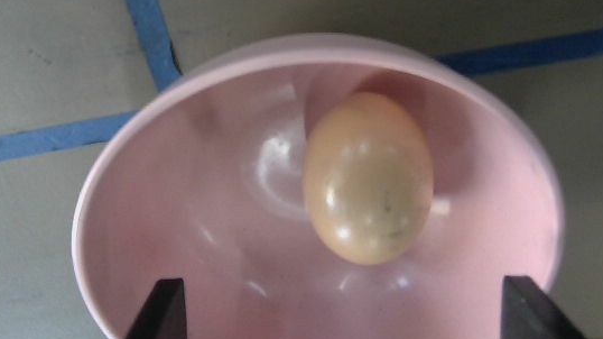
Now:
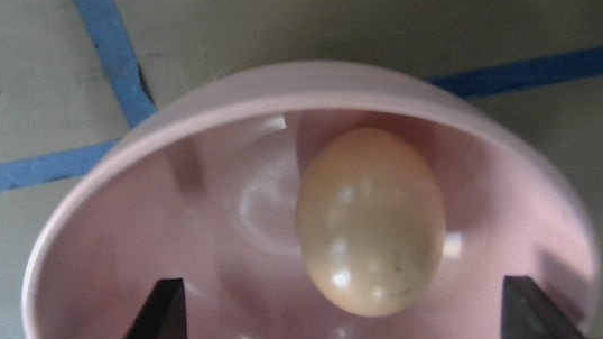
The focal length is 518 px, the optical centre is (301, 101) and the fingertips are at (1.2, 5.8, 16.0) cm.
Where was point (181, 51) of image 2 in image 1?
[207, 29]
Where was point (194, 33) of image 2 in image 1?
[219, 13]
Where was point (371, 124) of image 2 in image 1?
[369, 89]
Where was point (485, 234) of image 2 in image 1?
[470, 195]
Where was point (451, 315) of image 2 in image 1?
[440, 270]
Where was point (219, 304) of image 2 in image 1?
[234, 259]
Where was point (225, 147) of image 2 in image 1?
[243, 115]
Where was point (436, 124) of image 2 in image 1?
[425, 80]
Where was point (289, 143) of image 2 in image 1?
[298, 113]
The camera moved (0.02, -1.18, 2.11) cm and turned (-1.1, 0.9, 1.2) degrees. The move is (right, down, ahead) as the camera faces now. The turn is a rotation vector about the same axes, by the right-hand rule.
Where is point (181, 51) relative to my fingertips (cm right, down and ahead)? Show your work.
In image 1: (207, 29)
Lens distortion: small
Without the rotation = (207, 29) rotated by (1.1, -0.9, -1.2) degrees = (197, 21)
Parallax in y = 21 - 51 = -30 px
Pixels from centre = 21 - 101 = -80 px
Depth = (focal length × move down - pixels from centre × move ahead) / parallax = (518 × (-1.18) - (-80) × 2.11) / (-30) = (-611.24 - (-168.8)) / (-30) = -442.44 / (-30) = 14.7 cm
Right of the camera = (x - centre x) × depth / focal length = (181 - 301) × 14.7 / 518 = -3.4 cm
Down from the camera = (y - centre y) × depth / focal length = (51 - 101) × 14.7 / 518 = -1.4 cm
From the fingertips = (right, down, depth) - fingertips = (-3.4, -1.4, 14.7) - (1.2, 5.8, 16.0) = (-4.6, -7.2, -1.3) cm
Between the fingers? no
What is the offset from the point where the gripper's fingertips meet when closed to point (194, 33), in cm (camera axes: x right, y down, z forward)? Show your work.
In image 1: (219, 13)
Lens distortion: small
Without the rotation = (219, 13) rotated by (1.1, -0.9, -1.2) degrees = (208, 4)
Parallax in y = 4 - 33 = -29 px
Pixels from centre = 4 - 101 = -97 px
Depth = (focal length × move down - pixels from centre × move ahead) / parallax = (518 × (-1.18) - (-97) × 2.11) / (-29) = (-611.24 - (-204.67)) / (-29) = -406.57 / (-29) = 14.0 cm
Right of the camera = (x - centre x) × depth / focal length = (194 - 301) × 14.0 / 518 = -2.9 cm
Down from the camera = (y - centre y) × depth / focal length = (33 - 101) × 14.0 / 518 = -1.8 cm
From the fingertips = (right, down, depth) - fingertips = (-2.9, -1.8, 14.0) - (1.2, 5.8, 16.0) = (-4.1, -7.6, -2.0) cm
Between the fingers? no
